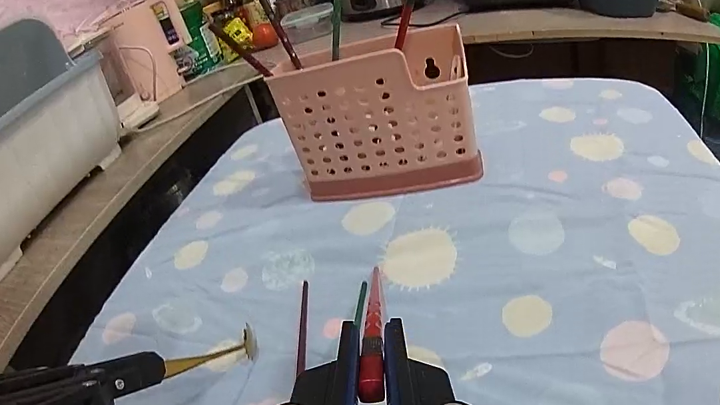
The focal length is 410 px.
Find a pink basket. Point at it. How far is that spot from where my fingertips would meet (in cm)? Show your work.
Where the fingertips would meet: at (377, 347), depth ≈ 12.9 cm
Pink basket: at (379, 120), depth ≈ 37.2 cm
Forward = object depth − fingertip depth = 37.2 − 12.9 = 24.3 cm
Right of the fingertips ≈ 0.5 cm
Down from the fingertips ≈ -14.0 cm
Straight-line distance = √(forward² + right² + down²) = √(24.3² + 0.5² + (-14.0)²) = 28.0 cm
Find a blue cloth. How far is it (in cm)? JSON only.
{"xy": [602, 289], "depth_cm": 26.2}
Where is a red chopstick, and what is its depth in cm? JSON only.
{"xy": [405, 15], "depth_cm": 30.4}
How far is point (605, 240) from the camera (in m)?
0.295
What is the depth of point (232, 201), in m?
0.499
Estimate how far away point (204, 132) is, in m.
0.820
